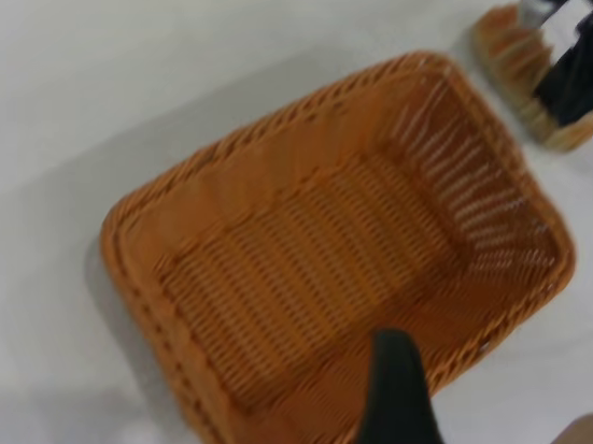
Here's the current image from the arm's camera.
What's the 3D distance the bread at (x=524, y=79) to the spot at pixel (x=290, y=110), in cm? Best guess: 25.3 cm.
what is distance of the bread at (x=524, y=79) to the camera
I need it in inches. Roughly 22.8 in from the viewpoint.
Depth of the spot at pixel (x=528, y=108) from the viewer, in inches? Roughly 22.8 in from the viewpoint.
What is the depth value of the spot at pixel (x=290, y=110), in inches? About 17.1 in.
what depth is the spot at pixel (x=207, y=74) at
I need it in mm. It's roughly 526 mm from the lens.
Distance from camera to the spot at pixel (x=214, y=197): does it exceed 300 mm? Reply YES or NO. YES
